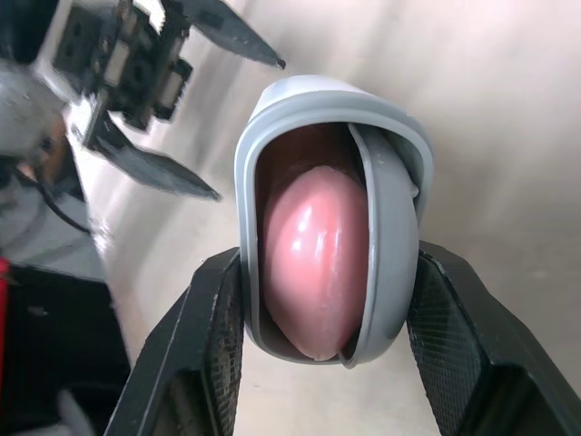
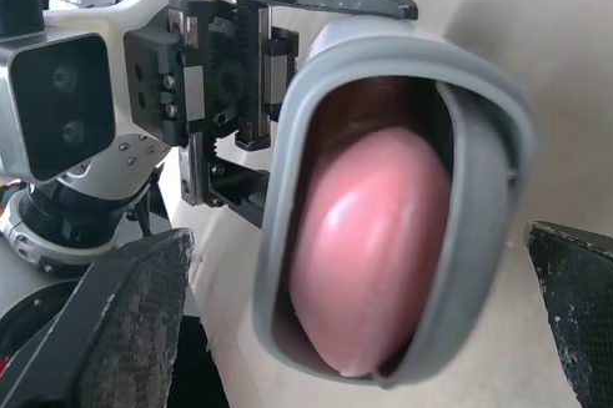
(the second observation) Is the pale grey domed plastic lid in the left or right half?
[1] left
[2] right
2
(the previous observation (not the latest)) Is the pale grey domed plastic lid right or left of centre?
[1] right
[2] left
1
